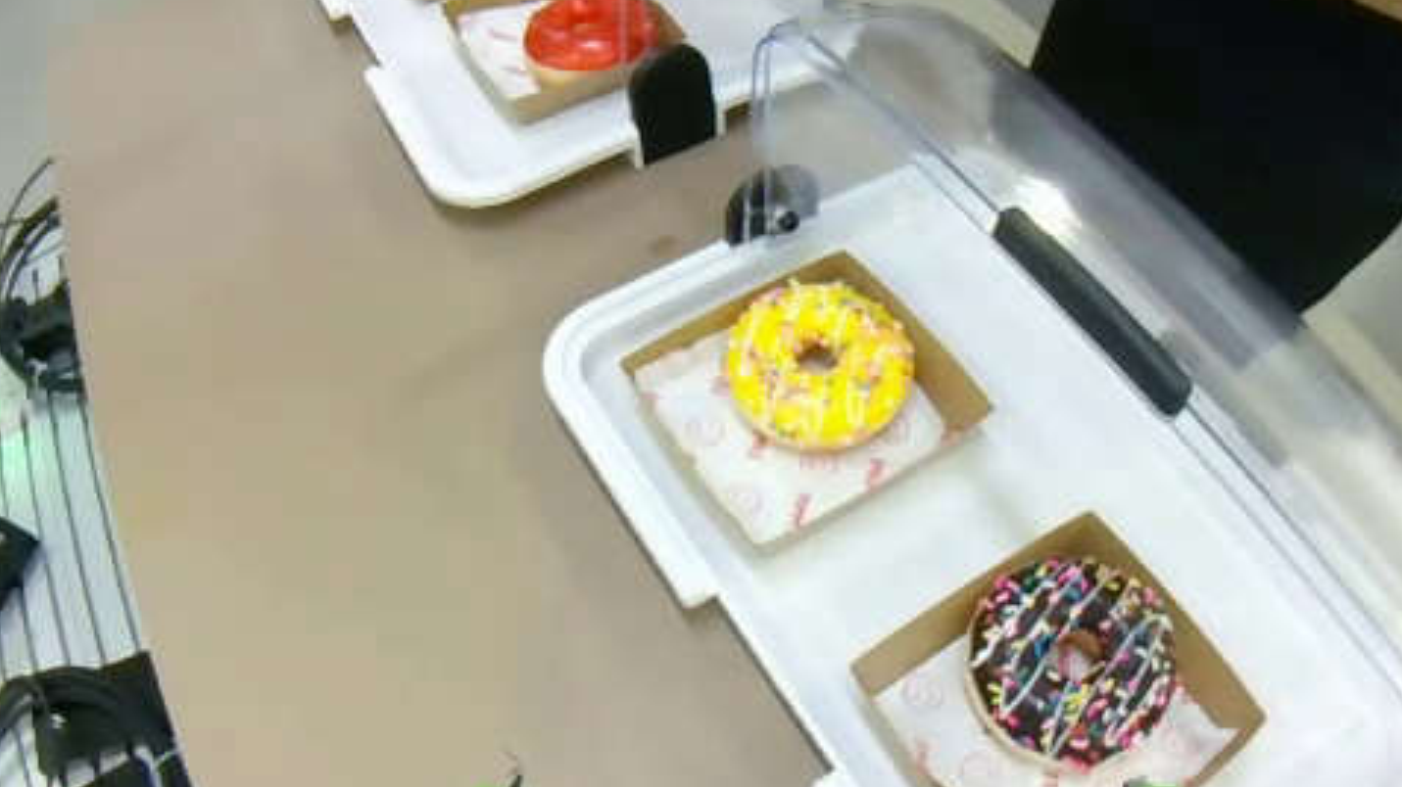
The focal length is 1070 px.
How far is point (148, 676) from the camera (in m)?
0.606
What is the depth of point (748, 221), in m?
0.549
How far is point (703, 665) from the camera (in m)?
0.484
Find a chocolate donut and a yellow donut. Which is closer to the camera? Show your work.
Chocolate donut: pixel (1071, 638), depth ≈ 44.9 cm
Yellow donut: pixel (821, 362), depth ≈ 53.0 cm
Depths: 44.9 < 53.0
Answer: chocolate donut
